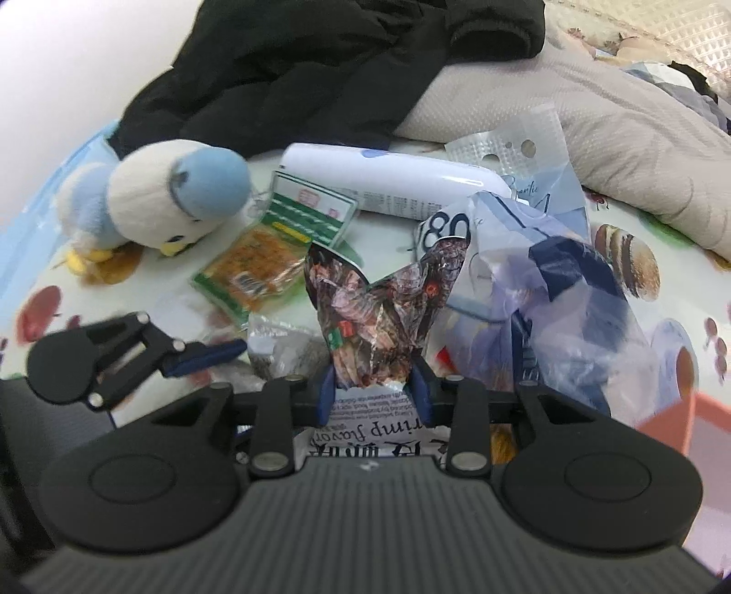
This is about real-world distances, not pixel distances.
The straight-line distance between point (405,29) and point (283,188) is 308 mm.
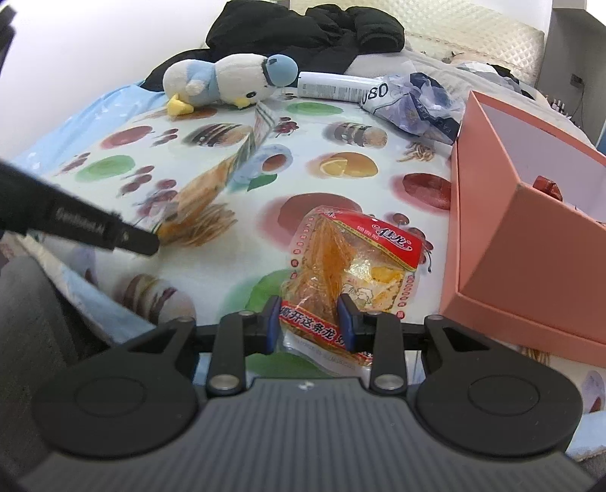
The straight-line distance between point (341,200) and point (205,246) is 144 mm.
